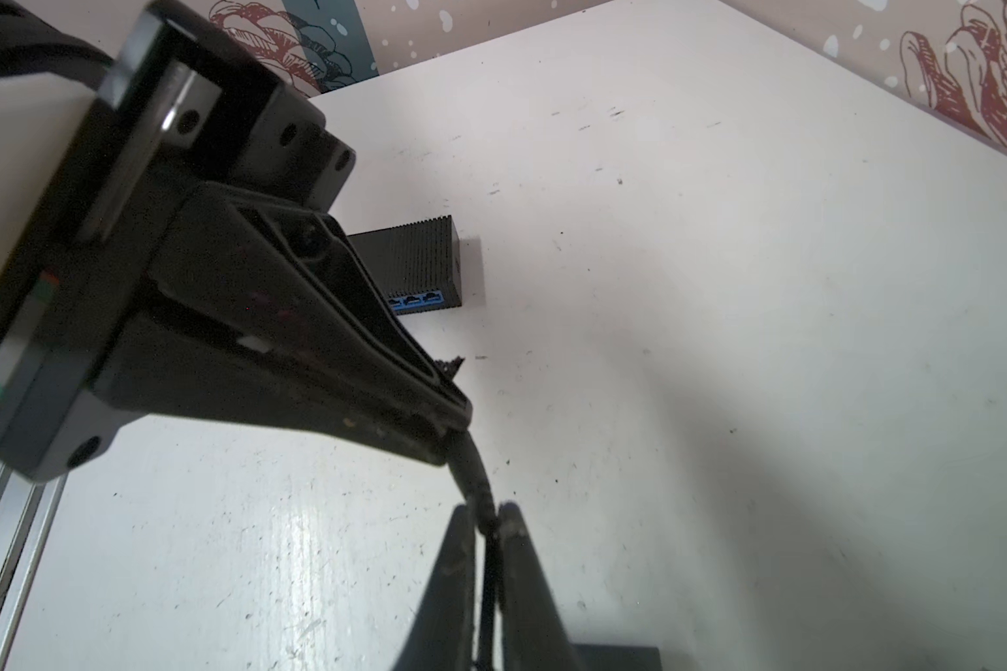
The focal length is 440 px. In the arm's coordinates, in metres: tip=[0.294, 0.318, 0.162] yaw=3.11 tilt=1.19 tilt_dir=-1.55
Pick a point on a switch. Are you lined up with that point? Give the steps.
Switch: pixel (423, 262)
Going straight down, the gripper lands at: (518, 611)
Gap right in the picture ~ -0.057 m
Gap up in the picture ~ 0.191 m
Picture right, in the arm's axes = (cos(yaw), sin(yaw)) = (cos(3.11), sin(3.11)) = (-1.000, 0.032)
Picture up, in the arm's axes = (-sin(yaw), cos(yaw)) = (-0.032, -1.000)
Move = gap right * picture right + gap up * picture up = -0.057 * (-1.000, 0.032) + 0.191 * (-0.032, -1.000) = (0.051, -0.193) m
New position = tip + move = (0.294, 0.318) + (0.051, -0.193) = (0.345, 0.125) m
Length of the move = sqrt(0.051**2 + (-0.193)**2) = 0.200 m
Lined up (within 0.02 m)? 0.200 >= 0.02, so no
